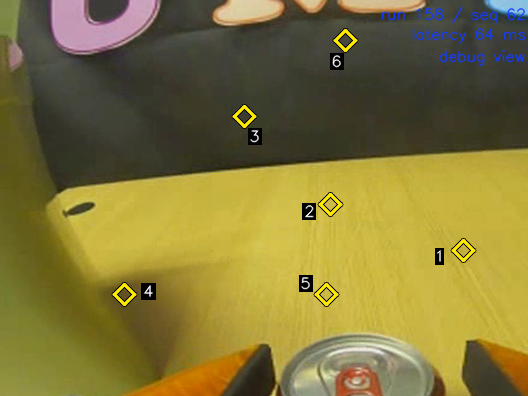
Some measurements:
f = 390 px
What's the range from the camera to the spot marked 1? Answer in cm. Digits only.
38.4
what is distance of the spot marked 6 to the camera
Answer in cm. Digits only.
60.1
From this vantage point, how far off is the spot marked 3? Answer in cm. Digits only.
71.5
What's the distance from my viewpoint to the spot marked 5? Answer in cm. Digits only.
35.4
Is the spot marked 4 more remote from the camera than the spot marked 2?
no
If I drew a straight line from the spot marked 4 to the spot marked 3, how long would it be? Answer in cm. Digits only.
44.2
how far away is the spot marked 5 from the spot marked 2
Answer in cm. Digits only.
20.7
